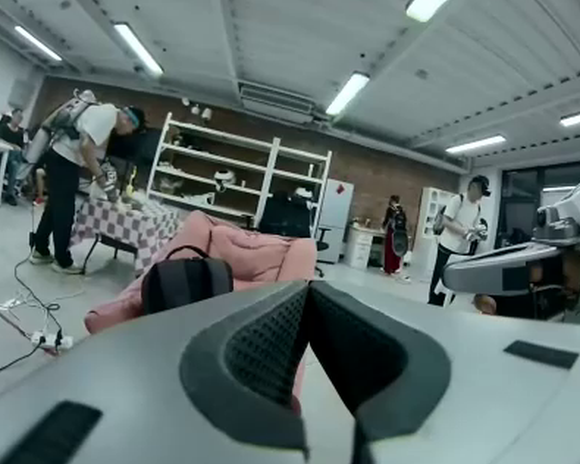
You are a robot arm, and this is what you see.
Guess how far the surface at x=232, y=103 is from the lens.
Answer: around 12.9 ft
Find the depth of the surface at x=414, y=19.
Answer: around 4.1 ft
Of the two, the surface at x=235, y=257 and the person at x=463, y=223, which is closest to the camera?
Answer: the surface at x=235, y=257
